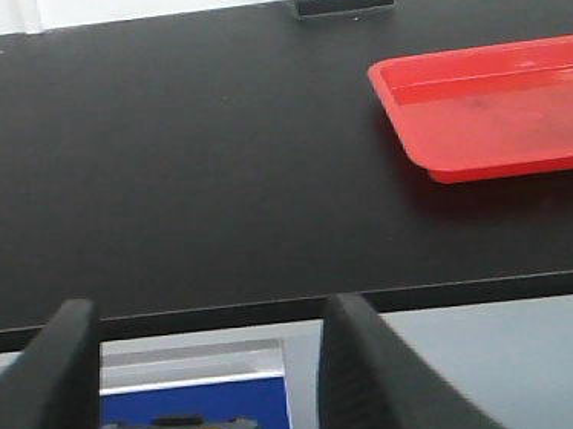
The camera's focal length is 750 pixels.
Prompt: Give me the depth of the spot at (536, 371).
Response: 49.6 inches

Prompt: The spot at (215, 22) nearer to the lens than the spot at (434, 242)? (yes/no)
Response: no

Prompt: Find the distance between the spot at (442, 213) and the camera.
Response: 27.3 inches

